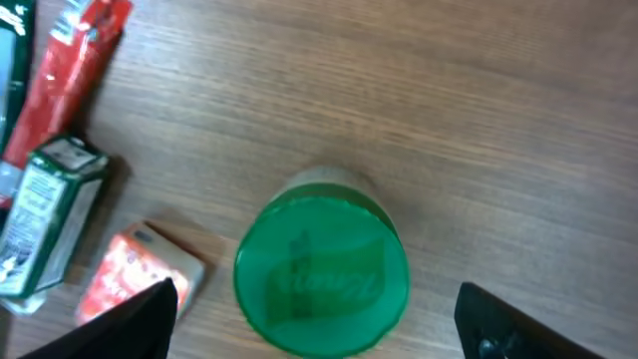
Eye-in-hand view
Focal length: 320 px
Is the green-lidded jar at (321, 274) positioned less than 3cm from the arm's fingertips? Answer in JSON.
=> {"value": true}
